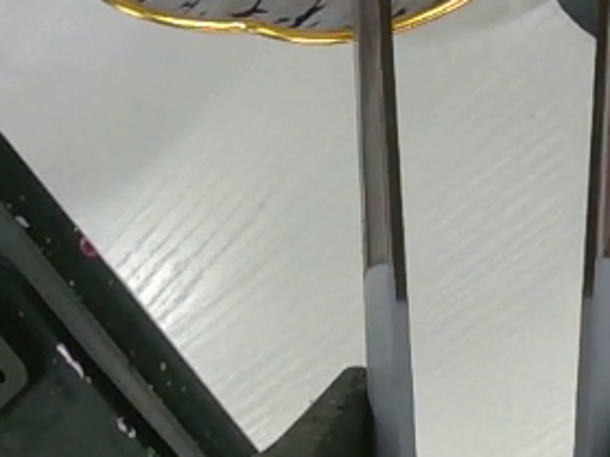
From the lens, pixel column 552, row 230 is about 27 centimetres away.
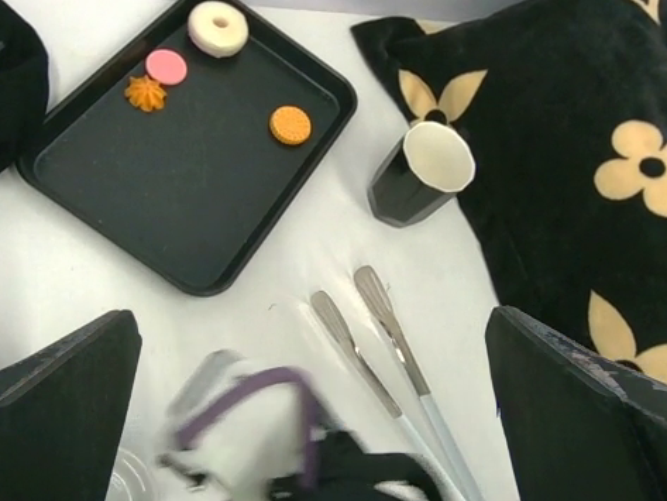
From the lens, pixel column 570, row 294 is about 67 centimetres away.
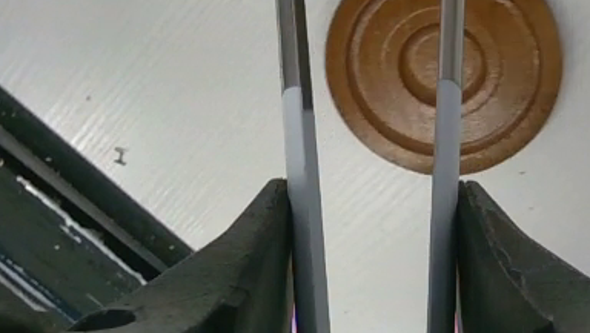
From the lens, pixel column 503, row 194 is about 32 centimetres away.
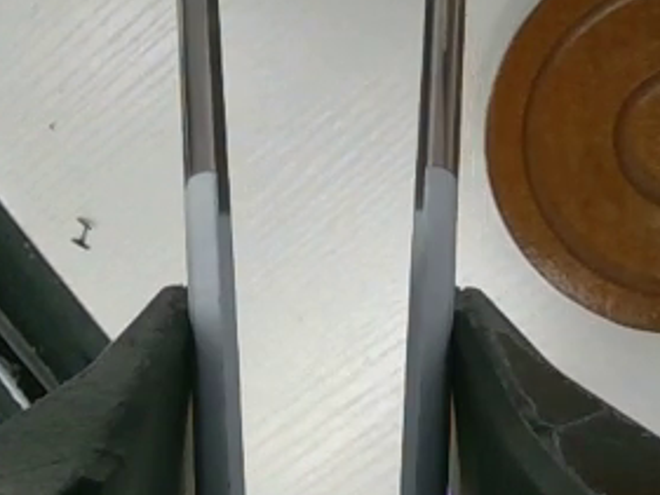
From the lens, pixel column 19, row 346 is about 35 centimetres away.
